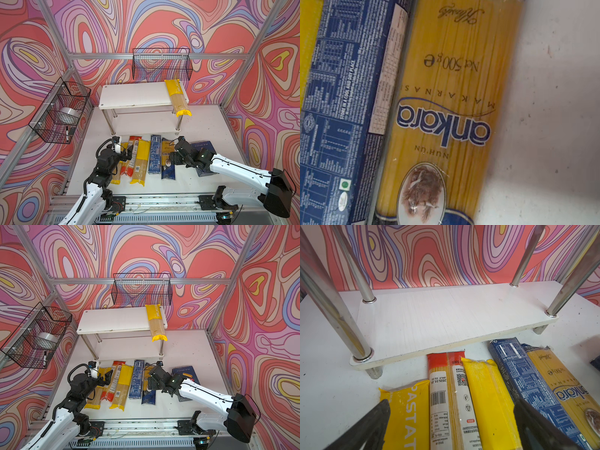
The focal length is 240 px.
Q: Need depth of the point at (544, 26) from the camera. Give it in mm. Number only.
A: 201
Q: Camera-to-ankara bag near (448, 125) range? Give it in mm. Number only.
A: 180
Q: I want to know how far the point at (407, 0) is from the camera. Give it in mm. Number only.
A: 205
